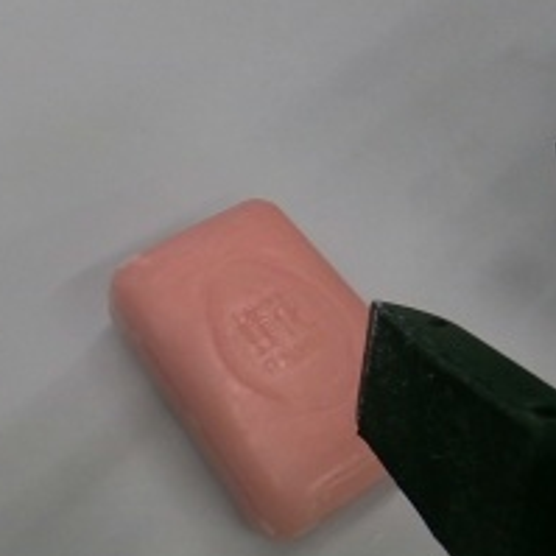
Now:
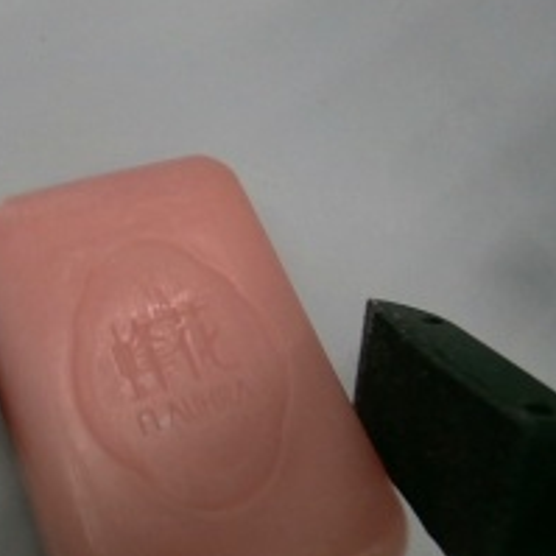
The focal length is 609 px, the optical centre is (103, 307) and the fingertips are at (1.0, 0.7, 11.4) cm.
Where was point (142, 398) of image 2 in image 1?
[264, 353]
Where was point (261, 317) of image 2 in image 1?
[322, 291]
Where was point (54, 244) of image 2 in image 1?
[185, 270]
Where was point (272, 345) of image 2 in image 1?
[334, 307]
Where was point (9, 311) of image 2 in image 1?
[164, 321]
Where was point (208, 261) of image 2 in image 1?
[279, 265]
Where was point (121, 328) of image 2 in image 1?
[238, 315]
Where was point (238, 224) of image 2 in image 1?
[299, 241]
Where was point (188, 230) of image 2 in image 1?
[261, 248]
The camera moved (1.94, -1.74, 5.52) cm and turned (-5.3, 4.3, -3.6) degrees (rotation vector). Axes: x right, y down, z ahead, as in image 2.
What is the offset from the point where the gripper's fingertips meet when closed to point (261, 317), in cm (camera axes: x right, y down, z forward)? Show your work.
Same point in image 1: (322, 291)
Lens distortion: small
Corrected for the turn = (322, 291) rotated by (5.3, -4.3, 3.6) degrees = (275, 248)
Shift in y = 248 - 317 = -69 px
Pixels from centre = 248 - 307 = -59 px
Depth = (focal length · move down - pixels from centre · move ahead) / shift = (609 · (-1.74) - (-59) · 5.52) / (-69) = (-1059.66 - (-325.68)) / (-69) = -733.98 / (-69) = 10.6 cm
Right of the camera = (x - centre x) · depth / focal length = (261 - 103) · 10.6 / 609 = 2.8 cm
Down from the camera = (y - centre y) · depth / focal length = (317 - 307) · 10.6 / 609 = 0.2 cm
Offset = (right, down, depth) - fingertips = (2.8, 0.2, 10.6) - (1.0, 0.7, 11.4) = (1.8, -0.5, -0.8) cm
Would the fingertips close on that exact spot? yes
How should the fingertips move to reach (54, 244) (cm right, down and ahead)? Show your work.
Same point in image 1: (185, 270)
Lens distortion: small
Corrected for the turn = (185, 270) rotated by (5.3, -4.3, 3.6) degrees = (143, 217)
Shift in x = 143 - 54 = 89 px
Pixels from centre = 143 - 103 = 40 px
Depth = (focal length · move right - pixels from centre · move ahead) / shift = (609 · 1.94 - 40 · 5.52) / 89 = (1181.46 - 220.8) / 89 = 960.66 / 89 = 10.8 cm
Right of the camera = (x - centre x) · depth / focal length = (54 - 103) · 10.8 / 609 = -0.9 cm
Down from the camera = (y - centre y) · depth / focal length = (244 - 307) · 10.8 / 609 = -1.1 cm
Offset = (right, down, depth) - fingertips = (-0.9, -1.1, 10.8) - (1.0, 0.7, 11.4) = (-1.9, -1.8, -0.6) cm
Would the fingertips close on that exact spot? no
